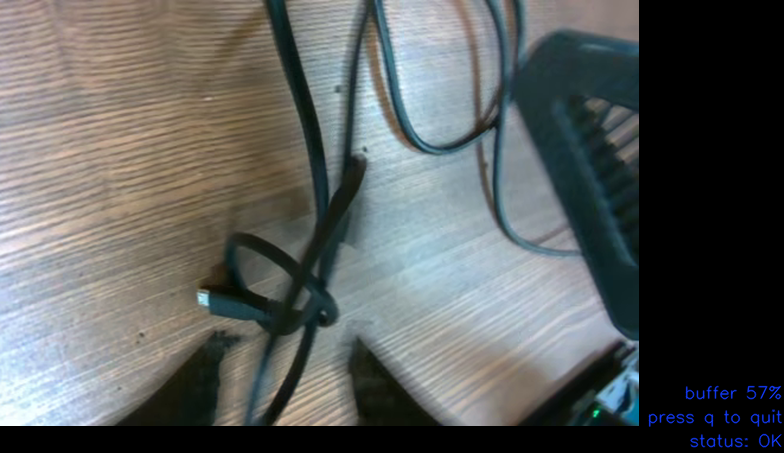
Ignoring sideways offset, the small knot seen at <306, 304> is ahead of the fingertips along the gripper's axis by 10.6 centimetres.
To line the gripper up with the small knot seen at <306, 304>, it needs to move 0.9 centimetres right.
